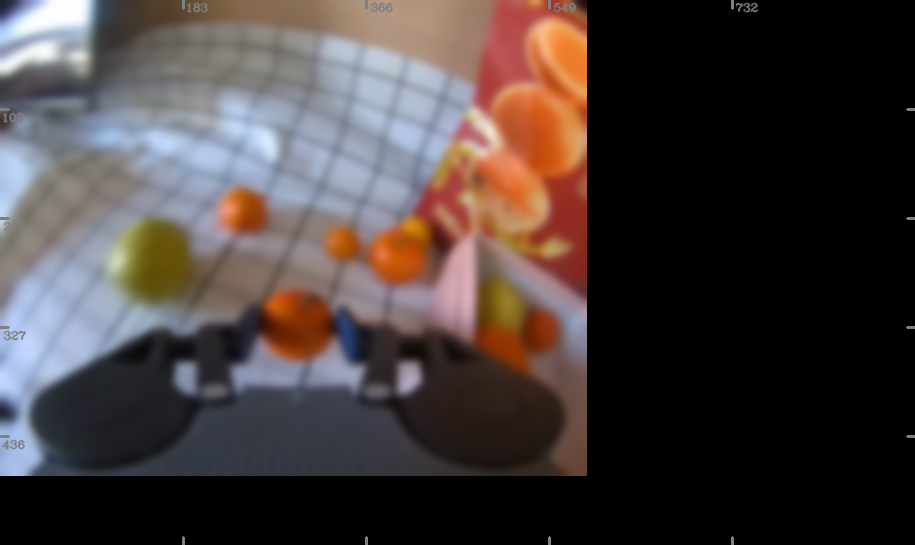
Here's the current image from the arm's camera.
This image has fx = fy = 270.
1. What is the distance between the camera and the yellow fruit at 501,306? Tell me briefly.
About 160 millimeters from the camera.
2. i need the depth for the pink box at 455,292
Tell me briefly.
Around 173 millimeters.
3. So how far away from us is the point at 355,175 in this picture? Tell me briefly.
Looks like 270 millimeters.
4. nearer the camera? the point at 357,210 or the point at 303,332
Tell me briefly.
Going with the point at 303,332.
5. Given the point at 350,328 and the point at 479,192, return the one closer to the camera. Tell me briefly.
The point at 350,328 is nearer.
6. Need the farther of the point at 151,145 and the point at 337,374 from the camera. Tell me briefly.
That's the point at 151,145.
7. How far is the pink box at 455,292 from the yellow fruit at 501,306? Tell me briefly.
About 42 millimeters, straight-line.
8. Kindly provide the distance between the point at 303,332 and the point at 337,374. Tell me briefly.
Approximately 79 millimeters.
